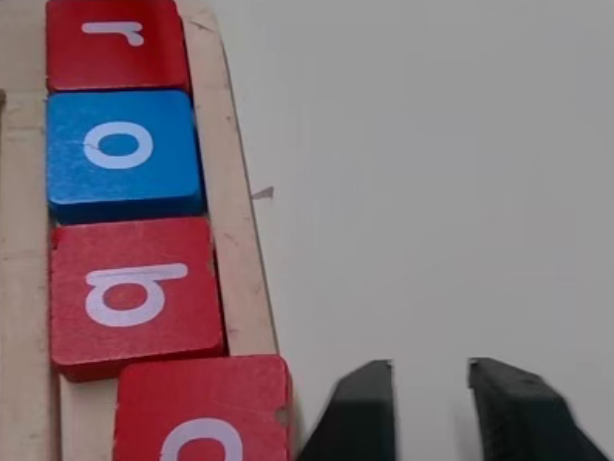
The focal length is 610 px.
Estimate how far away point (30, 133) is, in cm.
14.1
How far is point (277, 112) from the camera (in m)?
0.165
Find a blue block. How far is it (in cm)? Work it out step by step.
Location: (119, 146)
Edges: (46, 159), (196, 150)
Size in pixels = sqrt((196 - 46)^2 + (159 - 150)^2) = 150 px
Physical size: about 3.2 cm
Distance from the camera = focal length * physical size / size in pixels = 610 * 3.2 / 150 = 13.0 cm
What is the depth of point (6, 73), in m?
0.146
